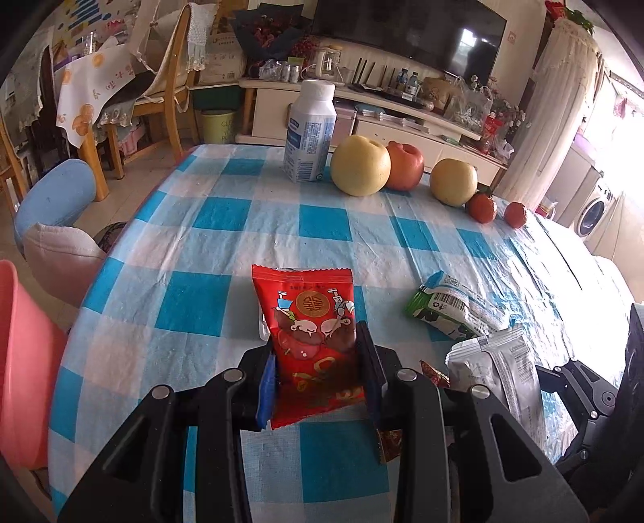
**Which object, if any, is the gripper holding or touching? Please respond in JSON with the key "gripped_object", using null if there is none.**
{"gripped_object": "red packet with cartoon faces"}

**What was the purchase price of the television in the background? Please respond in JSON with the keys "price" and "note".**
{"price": null, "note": "The purchase price cannot be determined from the photo."}

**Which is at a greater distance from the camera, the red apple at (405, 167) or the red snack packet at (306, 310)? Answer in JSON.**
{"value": "red apple"}

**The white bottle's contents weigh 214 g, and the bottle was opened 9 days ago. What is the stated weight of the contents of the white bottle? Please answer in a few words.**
214 g

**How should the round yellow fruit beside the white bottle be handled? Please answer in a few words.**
Gently, to avoid bruising it.

